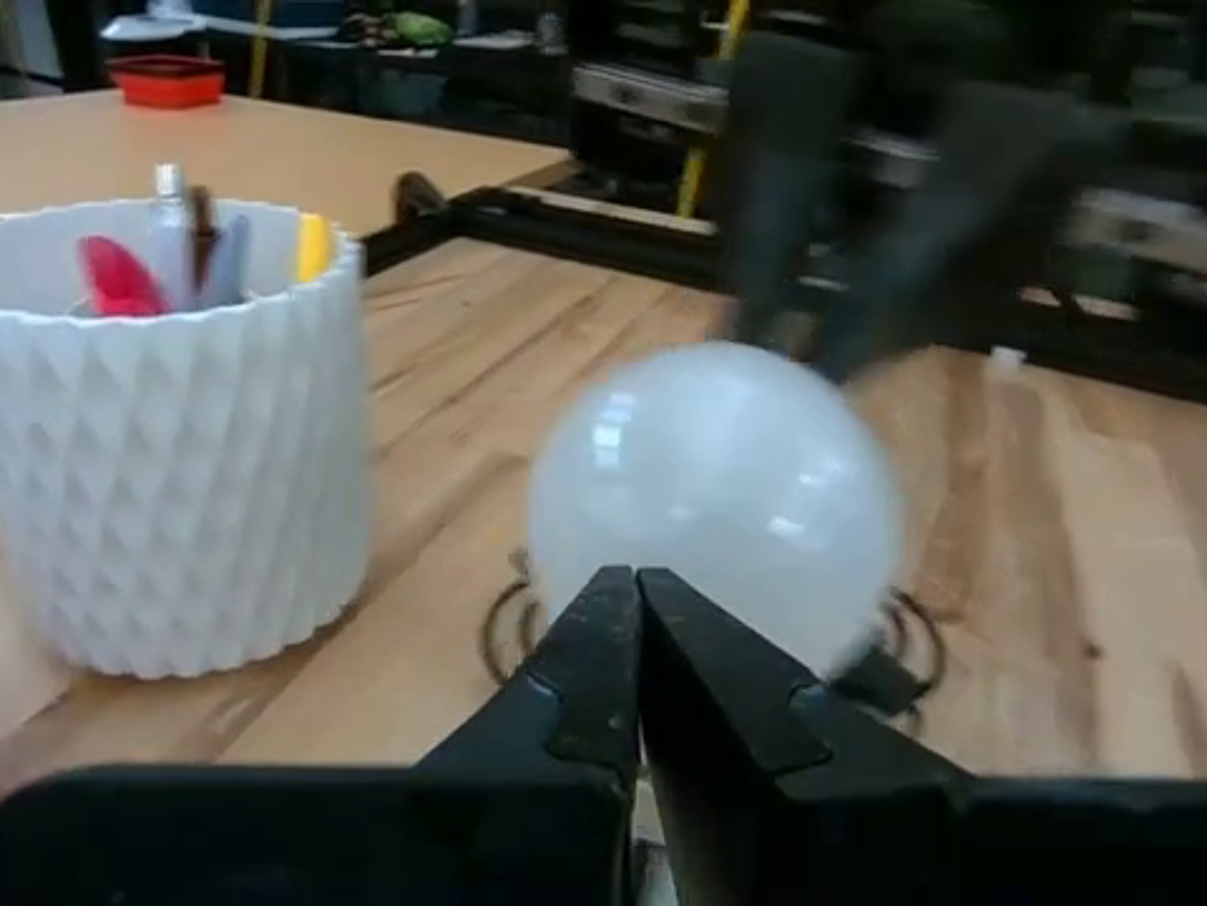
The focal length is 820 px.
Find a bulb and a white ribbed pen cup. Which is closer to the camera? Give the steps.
Bulb: at (710, 466), depth ~ 12.8 cm
White ribbed pen cup: at (162, 431), depth ~ 20.6 cm
Comparison: 12.8 < 20.6
Closer: bulb
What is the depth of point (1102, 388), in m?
0.50
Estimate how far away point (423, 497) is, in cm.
35.2
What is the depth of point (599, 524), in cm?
12.7
